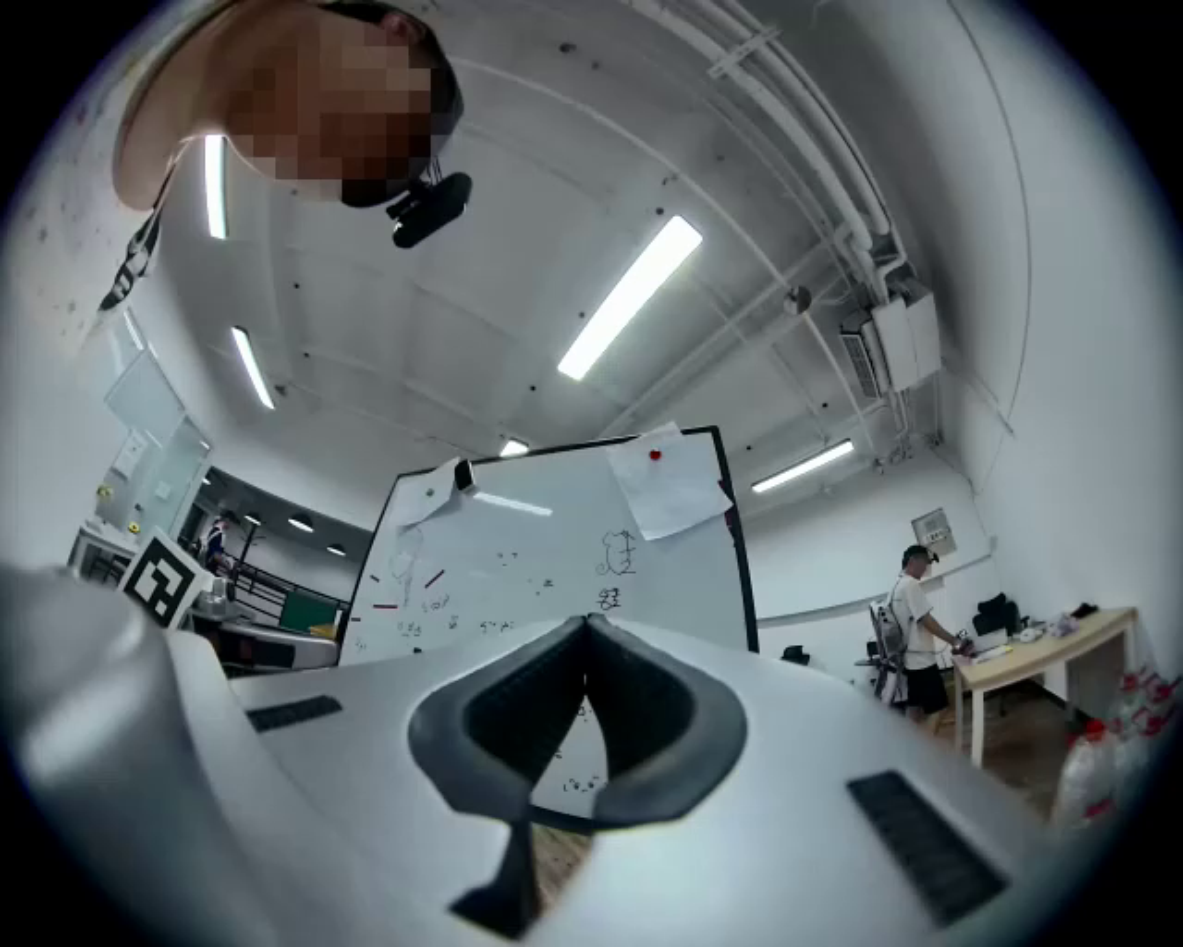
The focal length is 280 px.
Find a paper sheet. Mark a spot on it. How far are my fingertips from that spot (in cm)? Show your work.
Where the fingertips would meet: at (572, 607), depth ~ 10.7 cm
Paper sheet: at (671, 491), depth ~ 64.4 cm
Ahead = object depth - fingertip depth = 64.4 - 10.7 = 53.7 cm
Right of the fingertips ~ 20.1 cm
Down from the fingertips ~ -1.9 cm
Straight-line distance = sqrt(ahead**2 + right**2 + down**2) = sqrt(53.7**2 + 20.1**2 + (-1.9)**2) = 57.4 cm
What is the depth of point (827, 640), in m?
2.598
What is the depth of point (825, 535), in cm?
317.2
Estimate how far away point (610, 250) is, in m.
1.855
